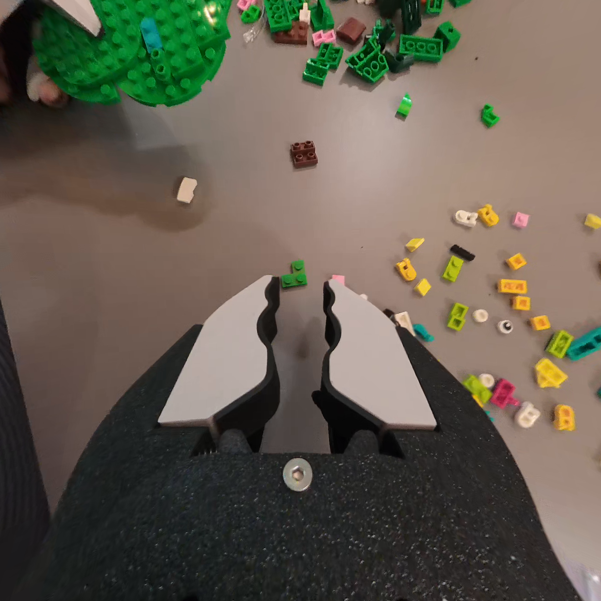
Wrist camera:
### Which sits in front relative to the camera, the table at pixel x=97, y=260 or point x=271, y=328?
Point x=271, y=328.

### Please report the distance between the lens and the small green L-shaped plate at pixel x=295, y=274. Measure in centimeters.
16.4 cm.

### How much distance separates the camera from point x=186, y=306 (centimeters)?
About 16.1 cm.

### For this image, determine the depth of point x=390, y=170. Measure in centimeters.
I'd say 17.9 cm.

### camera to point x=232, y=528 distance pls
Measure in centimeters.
4.3 cm or so.

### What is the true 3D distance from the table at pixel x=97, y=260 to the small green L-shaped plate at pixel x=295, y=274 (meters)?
That's roughly 0.129 m.

